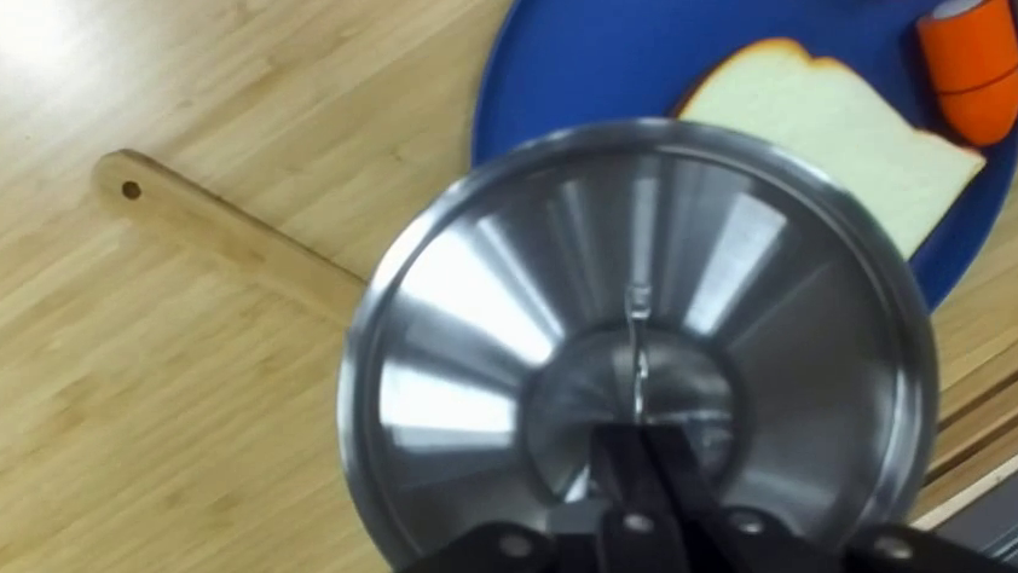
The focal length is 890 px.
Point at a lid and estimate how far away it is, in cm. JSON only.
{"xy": [646, 249], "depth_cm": 18.4}
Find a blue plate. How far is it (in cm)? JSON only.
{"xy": [635, 13], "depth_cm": 36.5}
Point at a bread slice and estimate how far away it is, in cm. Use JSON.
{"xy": [780, 94], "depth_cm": 36.9}
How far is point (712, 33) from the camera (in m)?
0.373
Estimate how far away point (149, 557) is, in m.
0.443
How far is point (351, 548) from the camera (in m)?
0.456
